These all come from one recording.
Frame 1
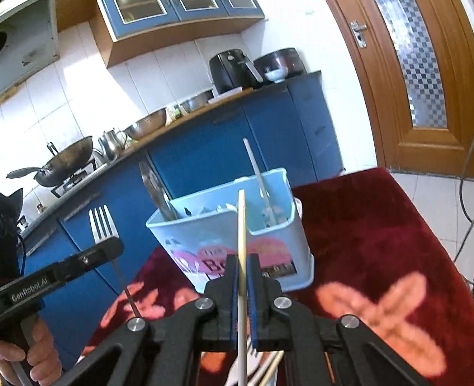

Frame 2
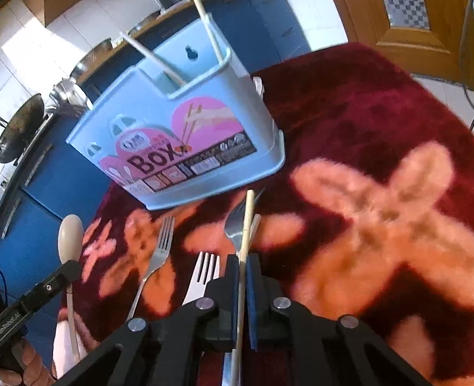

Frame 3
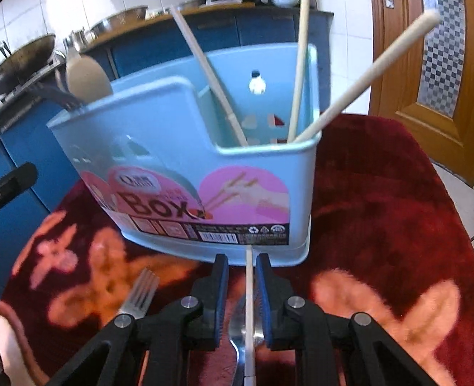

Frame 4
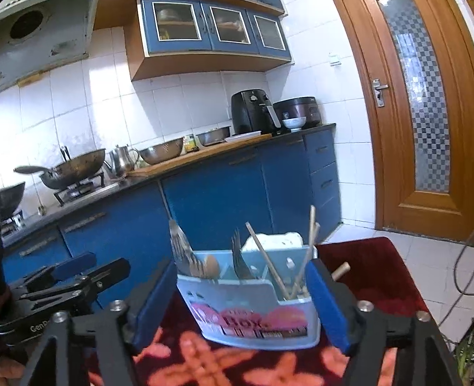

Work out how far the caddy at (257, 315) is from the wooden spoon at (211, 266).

Close to 8.6 cm.

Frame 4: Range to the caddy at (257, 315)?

It's roughly 24.4 cm from the lens.

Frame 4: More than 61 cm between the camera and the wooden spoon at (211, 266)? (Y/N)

N.

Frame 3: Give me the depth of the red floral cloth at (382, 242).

Looks like 15.7 cm.

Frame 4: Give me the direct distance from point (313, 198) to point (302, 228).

Straight line: 20.9 cm.

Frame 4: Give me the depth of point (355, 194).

About 148.6 cm.

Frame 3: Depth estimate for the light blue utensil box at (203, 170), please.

Looks like 10.8 cm.

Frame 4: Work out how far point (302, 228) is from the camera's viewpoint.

Point (302, 228) sits about 128.2 cm away.

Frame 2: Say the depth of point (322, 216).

Close to 14.5 cm.

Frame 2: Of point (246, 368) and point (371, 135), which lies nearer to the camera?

It's point (246, 368).

